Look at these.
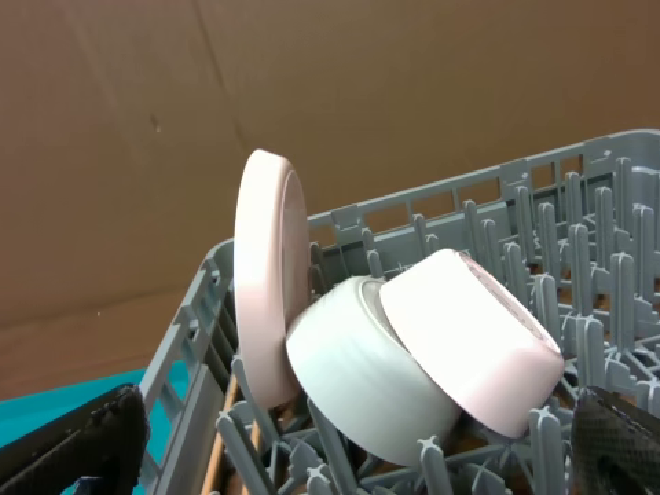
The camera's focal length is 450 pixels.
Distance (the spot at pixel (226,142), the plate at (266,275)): 15.2 inches
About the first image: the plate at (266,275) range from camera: 9.6 inches
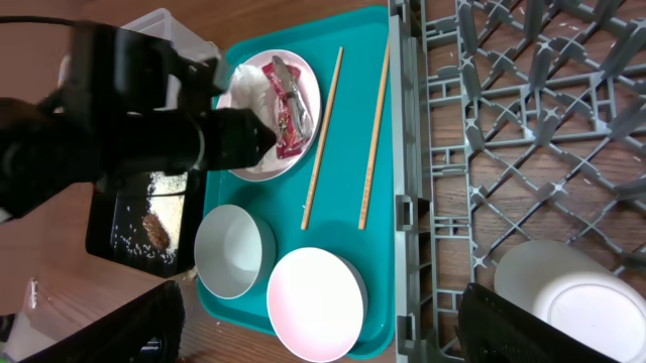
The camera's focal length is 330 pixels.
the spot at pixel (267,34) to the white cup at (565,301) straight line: 18.0 inches
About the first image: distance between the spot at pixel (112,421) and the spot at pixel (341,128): 20.3 inches
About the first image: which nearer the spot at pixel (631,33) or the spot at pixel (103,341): the spot at pixel (631,33)
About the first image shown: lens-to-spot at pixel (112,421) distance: 3.4 inches
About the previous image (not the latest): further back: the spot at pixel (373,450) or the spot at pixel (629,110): the spot at pixel (629,110)
